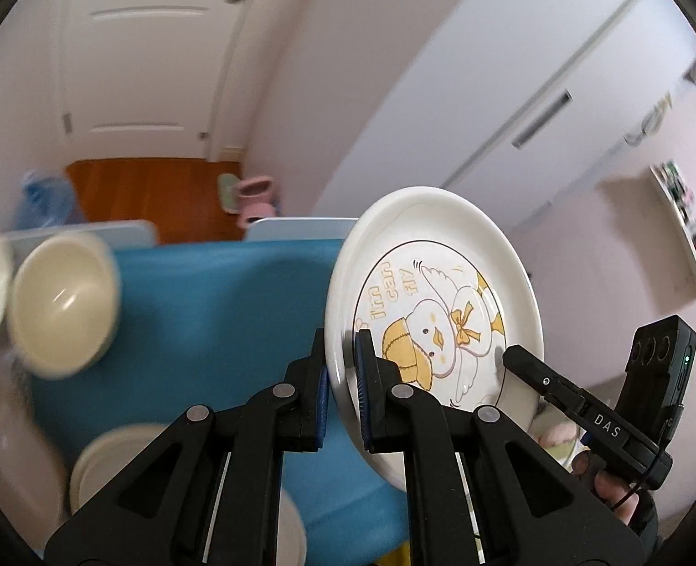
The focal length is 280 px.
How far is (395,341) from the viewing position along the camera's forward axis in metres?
0.135

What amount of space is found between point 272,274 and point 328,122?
0.380m

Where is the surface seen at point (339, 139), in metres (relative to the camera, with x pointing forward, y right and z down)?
(0.449, -0.014, -0.257)

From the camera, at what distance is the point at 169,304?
0.191 m

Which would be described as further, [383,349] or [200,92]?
[200,92]

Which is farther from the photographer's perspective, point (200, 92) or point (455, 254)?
point (200, 92)

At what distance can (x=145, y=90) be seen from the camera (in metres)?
0.559

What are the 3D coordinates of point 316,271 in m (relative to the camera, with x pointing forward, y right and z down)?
(0.278, -0.032, -0.011)

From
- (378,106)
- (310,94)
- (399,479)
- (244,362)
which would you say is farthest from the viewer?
(310,94)

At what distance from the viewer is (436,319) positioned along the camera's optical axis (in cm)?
15.0

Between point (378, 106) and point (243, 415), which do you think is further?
point (378, 106)

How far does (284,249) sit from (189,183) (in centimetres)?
102.9

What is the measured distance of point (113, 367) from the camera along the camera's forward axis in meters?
0.145

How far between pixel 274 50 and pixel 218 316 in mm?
905

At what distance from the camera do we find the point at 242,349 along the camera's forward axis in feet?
0.684

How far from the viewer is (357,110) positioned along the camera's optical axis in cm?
40.3

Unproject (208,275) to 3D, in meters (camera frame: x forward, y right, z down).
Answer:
(0.220, -0.122, -0.006)

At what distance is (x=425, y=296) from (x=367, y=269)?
3.9 cm

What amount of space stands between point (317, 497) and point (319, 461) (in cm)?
3.3

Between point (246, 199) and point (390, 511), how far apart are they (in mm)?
699

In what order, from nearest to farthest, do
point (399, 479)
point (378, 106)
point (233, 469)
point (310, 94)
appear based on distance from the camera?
point (233, 469), point (399, 479), point (378, 106), point (310, 94)

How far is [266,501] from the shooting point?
39 mm

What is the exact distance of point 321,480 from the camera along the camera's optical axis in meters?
0.187
